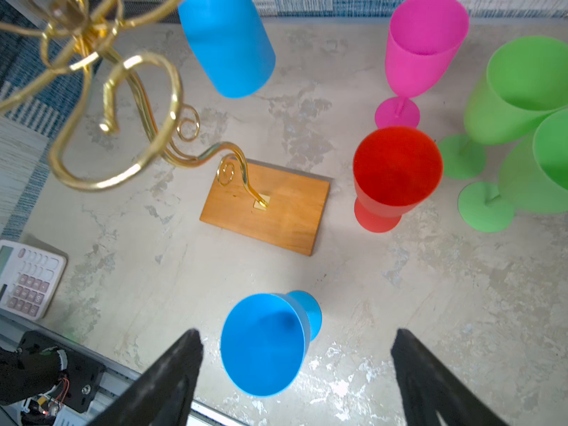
[request] Now determine: the spot at (78, 242) or the spot at (370, 201), which is farther from the camera?
[reply] The spot at (78, 242)
[request] If I drew a straight line from the spot at (548, 24) to the spot at (265, 116), how long would it be?
[reply] 0.527 m
[request] The spot at (71, 85) — depth?
[reply] 0.673 m
[request] Along the viewing direction, how far away is the spot at (548, 24)?
[reply] 0.391 m
